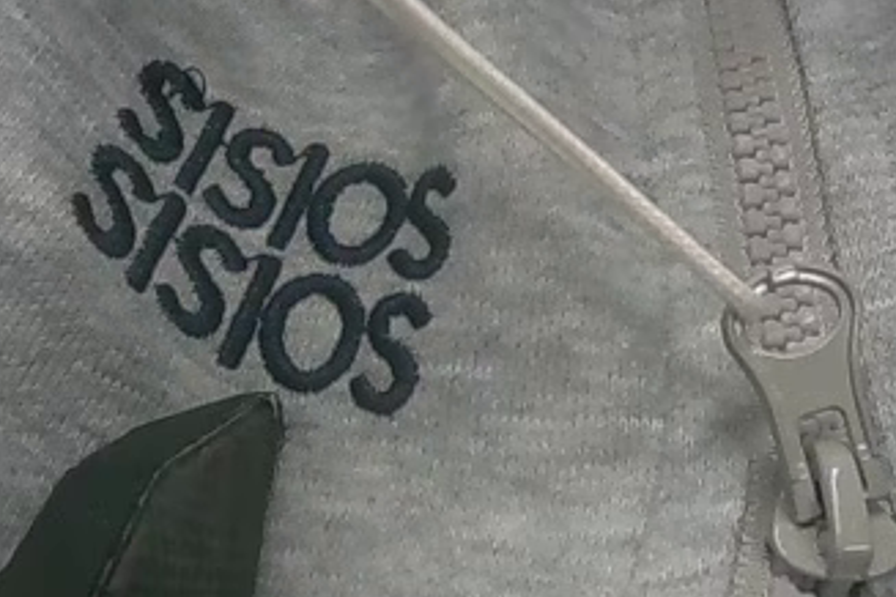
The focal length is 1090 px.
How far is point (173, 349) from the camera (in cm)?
10.4
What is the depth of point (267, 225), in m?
0.111
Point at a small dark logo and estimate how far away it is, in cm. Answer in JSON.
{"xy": [242, 195], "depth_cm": 11.1}
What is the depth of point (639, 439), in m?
0.105
